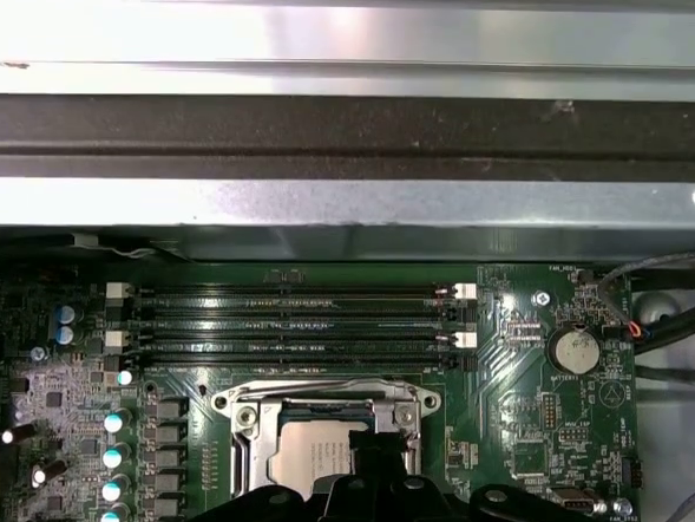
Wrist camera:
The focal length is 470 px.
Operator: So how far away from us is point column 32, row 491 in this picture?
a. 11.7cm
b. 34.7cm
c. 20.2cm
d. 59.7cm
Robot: c.
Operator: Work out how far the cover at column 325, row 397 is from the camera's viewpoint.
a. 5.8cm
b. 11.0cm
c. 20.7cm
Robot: c.
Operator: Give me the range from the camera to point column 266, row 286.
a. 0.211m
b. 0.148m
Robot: a.
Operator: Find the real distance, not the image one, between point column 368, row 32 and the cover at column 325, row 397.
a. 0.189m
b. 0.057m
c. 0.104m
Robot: a.
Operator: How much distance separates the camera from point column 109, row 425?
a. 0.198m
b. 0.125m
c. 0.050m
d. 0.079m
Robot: a.
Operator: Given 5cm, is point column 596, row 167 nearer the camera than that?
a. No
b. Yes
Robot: a.
